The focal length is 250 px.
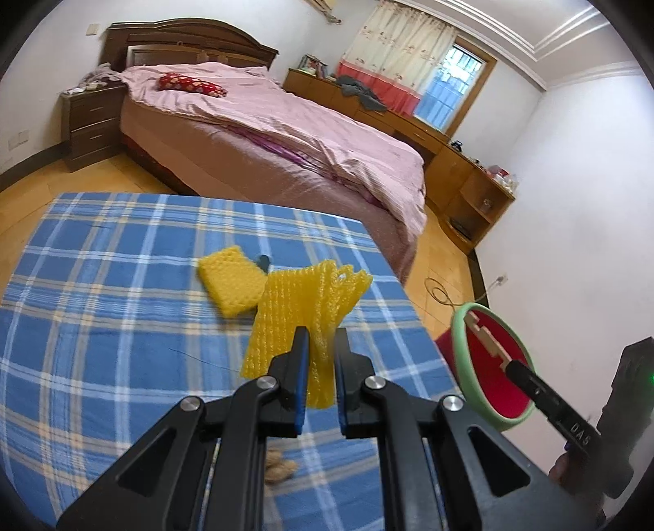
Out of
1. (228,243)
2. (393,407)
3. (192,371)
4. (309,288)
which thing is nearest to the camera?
(393,407)

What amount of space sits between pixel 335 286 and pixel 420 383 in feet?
0.72

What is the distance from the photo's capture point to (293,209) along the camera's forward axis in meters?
0.41

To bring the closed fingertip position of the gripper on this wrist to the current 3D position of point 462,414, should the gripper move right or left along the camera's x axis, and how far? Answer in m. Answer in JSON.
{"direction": "right", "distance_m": 0.041}

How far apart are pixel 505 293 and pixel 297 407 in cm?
183.7

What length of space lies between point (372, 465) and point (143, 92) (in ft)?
5.91

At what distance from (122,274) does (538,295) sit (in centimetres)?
167.9

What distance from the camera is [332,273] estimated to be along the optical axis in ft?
0.41

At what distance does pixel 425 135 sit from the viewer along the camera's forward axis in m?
2.55

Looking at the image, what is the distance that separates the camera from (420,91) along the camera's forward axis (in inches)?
97.13

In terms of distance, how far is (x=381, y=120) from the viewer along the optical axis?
2.64m

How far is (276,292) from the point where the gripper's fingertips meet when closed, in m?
0.04

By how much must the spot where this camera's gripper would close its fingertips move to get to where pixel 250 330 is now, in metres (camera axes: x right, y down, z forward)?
(-0.071, 0.024, 0.101)

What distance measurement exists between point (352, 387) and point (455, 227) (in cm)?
281.1

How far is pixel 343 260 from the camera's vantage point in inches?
14.66

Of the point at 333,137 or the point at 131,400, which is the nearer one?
the point at 131,400

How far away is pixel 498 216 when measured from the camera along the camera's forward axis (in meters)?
2.00

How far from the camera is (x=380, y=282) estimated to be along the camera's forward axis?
0.37 m

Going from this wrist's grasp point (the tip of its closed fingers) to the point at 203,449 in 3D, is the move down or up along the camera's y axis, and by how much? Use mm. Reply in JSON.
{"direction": "down", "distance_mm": 17}

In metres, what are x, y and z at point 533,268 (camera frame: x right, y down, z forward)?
(1.345, -0.008, 1.199)

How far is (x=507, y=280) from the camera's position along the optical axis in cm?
143.3

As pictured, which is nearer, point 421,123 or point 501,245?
point 501,245

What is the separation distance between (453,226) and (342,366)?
279.5 centimetres

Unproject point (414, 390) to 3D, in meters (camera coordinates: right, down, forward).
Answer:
(0.105, 0.140, 0.253)

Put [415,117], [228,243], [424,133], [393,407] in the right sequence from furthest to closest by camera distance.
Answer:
[415,117], [424,133], [228,243], [393,407]

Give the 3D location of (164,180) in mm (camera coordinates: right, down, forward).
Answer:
(-871, -487, 1106)

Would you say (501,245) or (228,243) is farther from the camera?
(501,245)
